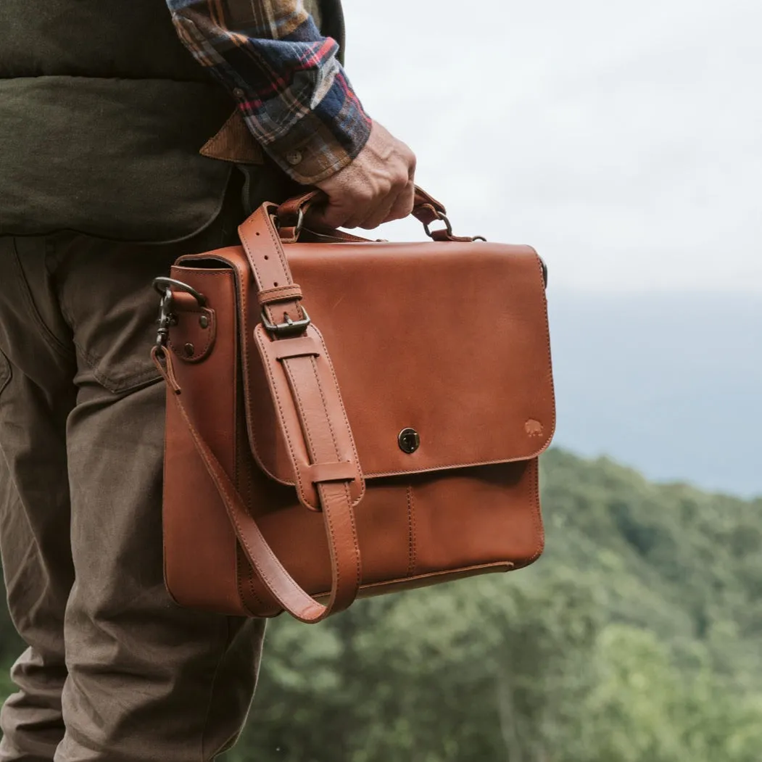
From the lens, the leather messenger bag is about 1.38 metres away.
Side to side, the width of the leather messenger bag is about 0.36 metres.
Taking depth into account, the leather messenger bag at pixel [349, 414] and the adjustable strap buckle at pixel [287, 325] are 0.13 metres apart.
